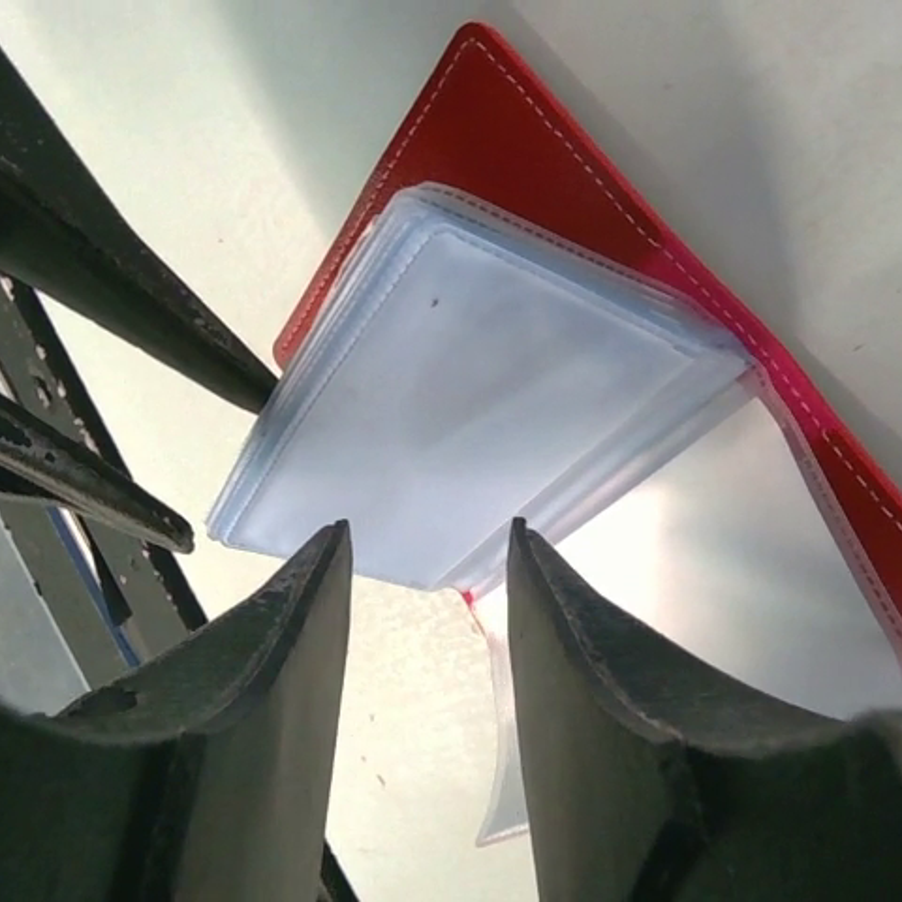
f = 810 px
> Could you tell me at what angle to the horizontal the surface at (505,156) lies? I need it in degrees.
2°
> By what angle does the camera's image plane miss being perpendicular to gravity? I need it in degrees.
43°
